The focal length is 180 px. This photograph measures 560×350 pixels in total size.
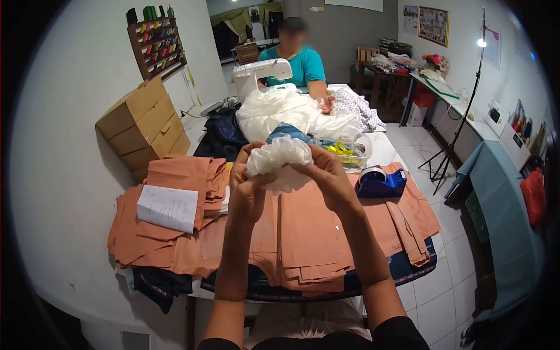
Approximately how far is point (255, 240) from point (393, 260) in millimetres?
392

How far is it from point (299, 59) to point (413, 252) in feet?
3.898

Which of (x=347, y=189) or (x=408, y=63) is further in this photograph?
(x=408, y=63)

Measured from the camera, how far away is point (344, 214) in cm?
27.3

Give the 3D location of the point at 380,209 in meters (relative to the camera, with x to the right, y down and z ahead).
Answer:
(0.298, 0.106, 0.494)

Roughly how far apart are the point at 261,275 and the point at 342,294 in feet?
0.706

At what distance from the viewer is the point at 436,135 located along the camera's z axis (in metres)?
1.442

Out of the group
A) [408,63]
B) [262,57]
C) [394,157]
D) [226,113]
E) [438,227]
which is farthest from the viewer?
[408,63]

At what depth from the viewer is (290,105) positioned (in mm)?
709

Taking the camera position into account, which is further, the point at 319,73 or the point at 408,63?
the point at 408,63

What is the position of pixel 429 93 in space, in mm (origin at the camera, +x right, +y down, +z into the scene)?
(1691, -953, 1404)

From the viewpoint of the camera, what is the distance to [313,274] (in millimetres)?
377

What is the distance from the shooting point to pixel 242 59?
2940mm

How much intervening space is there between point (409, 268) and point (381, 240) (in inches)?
4.94

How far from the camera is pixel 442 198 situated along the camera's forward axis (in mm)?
1236

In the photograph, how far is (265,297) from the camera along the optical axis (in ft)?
1.231

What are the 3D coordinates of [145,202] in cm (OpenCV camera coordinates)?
(-44.5, 8.8, 43.9)

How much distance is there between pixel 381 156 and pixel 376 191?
0.210 m

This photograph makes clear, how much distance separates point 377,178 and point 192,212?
0.566m

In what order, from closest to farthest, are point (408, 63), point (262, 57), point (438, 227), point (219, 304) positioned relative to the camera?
point (219, 304), point (438, 227), point (262, 57), point (408, 63)

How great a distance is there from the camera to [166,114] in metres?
0.621

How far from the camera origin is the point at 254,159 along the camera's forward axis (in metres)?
0.255

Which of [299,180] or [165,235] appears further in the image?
[165,235]
